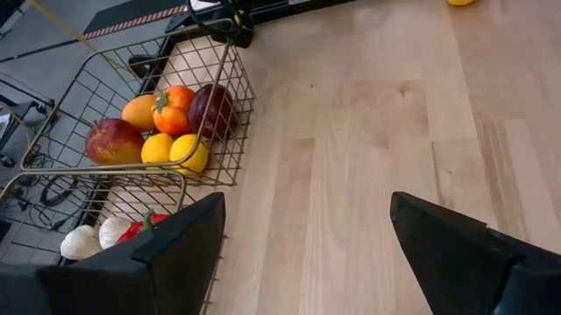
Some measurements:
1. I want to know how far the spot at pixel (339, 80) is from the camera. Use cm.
About 41.9 cm.
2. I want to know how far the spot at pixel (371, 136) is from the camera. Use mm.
About 356 mm.
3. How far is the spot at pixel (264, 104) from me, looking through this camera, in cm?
About 44.7 cm.
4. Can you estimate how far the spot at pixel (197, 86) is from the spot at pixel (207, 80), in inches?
About 0.9 in.
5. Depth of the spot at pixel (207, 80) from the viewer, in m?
About 0.529 m.
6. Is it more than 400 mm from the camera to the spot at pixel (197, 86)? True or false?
True.
